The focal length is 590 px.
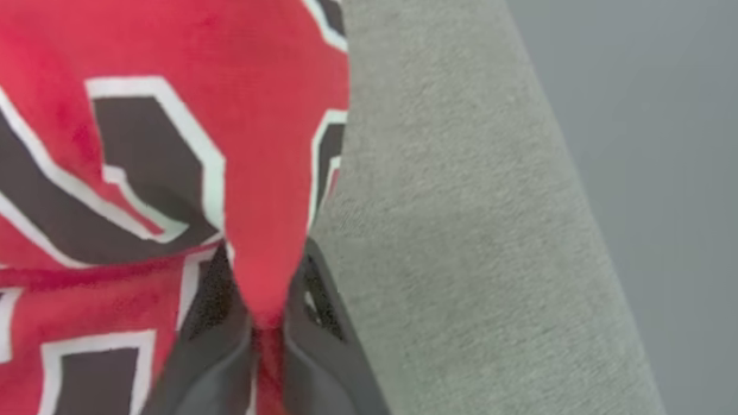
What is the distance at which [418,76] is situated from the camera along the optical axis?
9.16 inches

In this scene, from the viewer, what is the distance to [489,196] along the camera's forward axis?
0.229 metres

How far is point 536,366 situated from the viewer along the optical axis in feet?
0.721

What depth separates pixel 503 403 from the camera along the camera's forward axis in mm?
214

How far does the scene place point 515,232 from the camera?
0.748 feet

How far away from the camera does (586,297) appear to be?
0.755 ft

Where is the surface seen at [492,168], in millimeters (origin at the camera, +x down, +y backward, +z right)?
(-15, -232, 45)

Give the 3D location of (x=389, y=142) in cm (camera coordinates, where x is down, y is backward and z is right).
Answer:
(-2.5, -22.3, 0.7)

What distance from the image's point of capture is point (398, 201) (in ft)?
0.720

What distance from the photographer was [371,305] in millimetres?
208

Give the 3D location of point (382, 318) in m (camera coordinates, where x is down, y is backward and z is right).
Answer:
(0.037, -0.208, 0.004)

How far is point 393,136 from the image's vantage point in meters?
0.224
